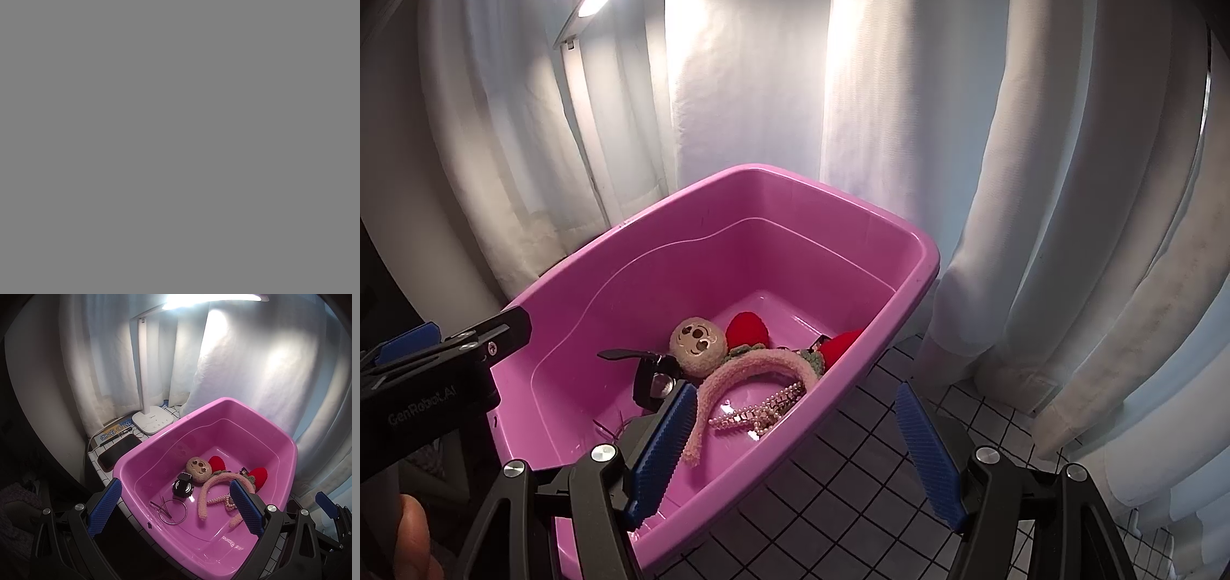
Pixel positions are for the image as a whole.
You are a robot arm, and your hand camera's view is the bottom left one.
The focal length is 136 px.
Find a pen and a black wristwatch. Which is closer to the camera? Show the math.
Pen: pixel (116, 436), depth ≈ 48.1 cm
Black wristwatch: pixel (183, 485), depth ≈ 31.4 cm
Comparison: 31.4 < 48.1
Closer to the camera: black wristwatch
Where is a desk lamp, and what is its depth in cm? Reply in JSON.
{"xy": [153, 422], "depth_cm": 51.4}
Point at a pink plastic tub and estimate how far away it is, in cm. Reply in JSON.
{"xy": [286, 443], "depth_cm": 25.6}
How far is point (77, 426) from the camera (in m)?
0.441
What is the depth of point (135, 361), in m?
0.392
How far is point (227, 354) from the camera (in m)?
0.280
